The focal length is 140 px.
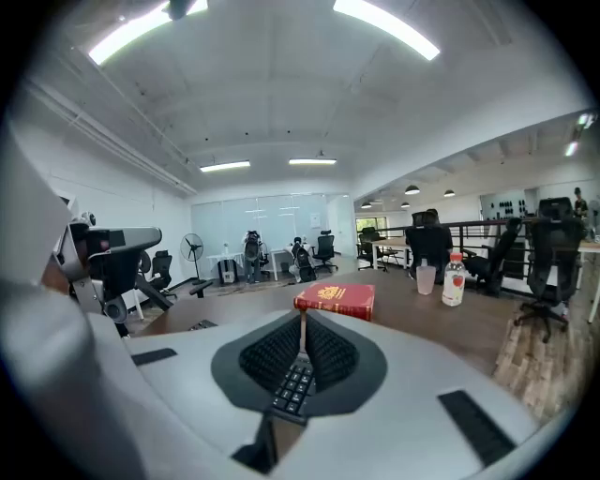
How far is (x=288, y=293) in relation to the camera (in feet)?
2.259

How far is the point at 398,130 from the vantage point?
2331 mm

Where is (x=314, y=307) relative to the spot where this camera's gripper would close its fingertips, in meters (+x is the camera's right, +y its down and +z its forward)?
(0.045, 0.180, 0.368)

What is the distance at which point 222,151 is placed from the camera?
3.295 meters

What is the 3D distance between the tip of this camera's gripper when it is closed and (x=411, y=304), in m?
0.530

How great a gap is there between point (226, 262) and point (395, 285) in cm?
417.3

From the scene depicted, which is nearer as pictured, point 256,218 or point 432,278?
point 432,278

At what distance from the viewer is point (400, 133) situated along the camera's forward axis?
7.597 feet

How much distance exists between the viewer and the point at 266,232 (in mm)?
4291

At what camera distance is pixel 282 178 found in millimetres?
4333

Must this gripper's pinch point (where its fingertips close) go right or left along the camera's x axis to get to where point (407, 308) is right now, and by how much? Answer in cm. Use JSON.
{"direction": "right", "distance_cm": 36.2}

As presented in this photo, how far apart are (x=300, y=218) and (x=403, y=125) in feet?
12.084

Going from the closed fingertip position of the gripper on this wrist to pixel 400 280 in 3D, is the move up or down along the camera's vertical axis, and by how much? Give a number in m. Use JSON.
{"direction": "down", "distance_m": 0.153}

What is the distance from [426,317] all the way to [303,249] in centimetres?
271.0

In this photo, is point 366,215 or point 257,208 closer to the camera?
point 257,208

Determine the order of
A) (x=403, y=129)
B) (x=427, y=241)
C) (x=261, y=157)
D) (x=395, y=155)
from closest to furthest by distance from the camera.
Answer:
1. (x=427, y=241)
2. (x=403, y=129)
3. (x=395, y=155)
4. (x=261, y=157)

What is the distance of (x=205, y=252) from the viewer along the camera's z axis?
3921mm

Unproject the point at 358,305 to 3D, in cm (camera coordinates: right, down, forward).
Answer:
(17.4, 20.3, 41.3)

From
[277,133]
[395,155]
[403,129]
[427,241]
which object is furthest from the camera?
[277,133]

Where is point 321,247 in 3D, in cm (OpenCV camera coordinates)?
(50.9, 17.3, 412.8)

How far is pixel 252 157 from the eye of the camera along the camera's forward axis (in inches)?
153.77

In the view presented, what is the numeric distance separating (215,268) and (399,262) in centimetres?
516.2

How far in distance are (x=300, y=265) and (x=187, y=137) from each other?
4205mm

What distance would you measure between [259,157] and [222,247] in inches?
118.03

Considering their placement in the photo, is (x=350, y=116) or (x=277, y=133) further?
(x=277, y=133)

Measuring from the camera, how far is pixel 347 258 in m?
4.904

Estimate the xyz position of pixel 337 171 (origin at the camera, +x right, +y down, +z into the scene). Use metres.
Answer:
(1.165, -2.455, 4.612)
